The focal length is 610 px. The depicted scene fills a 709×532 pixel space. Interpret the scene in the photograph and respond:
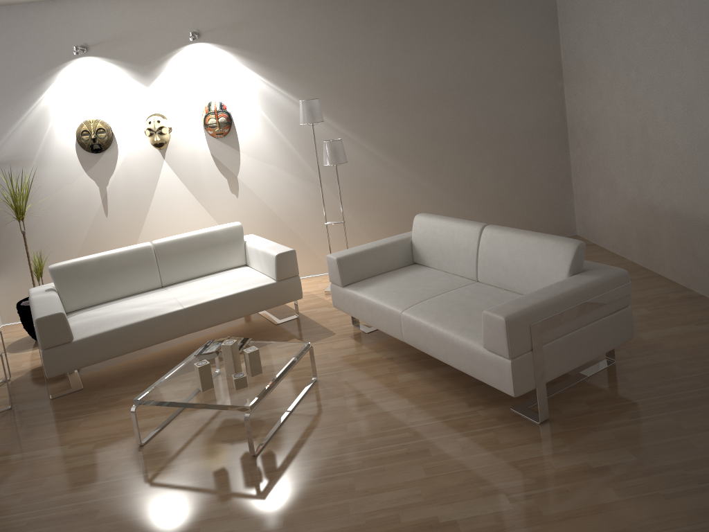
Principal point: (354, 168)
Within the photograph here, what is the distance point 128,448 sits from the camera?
10.4 ft

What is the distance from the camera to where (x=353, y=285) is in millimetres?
4136

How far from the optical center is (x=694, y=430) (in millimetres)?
2702

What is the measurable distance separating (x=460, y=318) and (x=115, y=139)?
364 cm

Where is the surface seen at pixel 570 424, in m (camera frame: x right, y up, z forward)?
(1.02, -1.21, 2.87)

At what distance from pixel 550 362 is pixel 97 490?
222cm

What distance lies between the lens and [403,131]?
5.70 metres

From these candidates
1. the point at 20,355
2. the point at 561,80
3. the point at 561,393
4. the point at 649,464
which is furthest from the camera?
the point at 561,80

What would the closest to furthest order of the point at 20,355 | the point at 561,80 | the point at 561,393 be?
1. the point at 561,393
2. the point at 20,355
3. the point at 561,80

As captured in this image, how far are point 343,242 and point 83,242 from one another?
238 cm

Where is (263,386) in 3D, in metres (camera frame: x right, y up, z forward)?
(-0.47, -1.12, 3.13)

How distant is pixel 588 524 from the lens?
223cm

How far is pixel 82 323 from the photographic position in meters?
4.06

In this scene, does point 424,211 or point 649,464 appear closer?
point 649,464

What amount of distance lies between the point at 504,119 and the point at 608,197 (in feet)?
3.89

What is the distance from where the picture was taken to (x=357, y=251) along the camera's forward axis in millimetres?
4250

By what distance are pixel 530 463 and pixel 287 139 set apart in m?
3.62

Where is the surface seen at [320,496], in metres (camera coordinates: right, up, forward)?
(-0.14, -1.40, 2.59)

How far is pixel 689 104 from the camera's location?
4.00 meters

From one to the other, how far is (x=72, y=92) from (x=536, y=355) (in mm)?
4465

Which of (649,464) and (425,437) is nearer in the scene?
(649,464)

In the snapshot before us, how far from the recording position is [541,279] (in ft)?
11.0

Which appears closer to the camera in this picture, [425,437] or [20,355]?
[425,437]
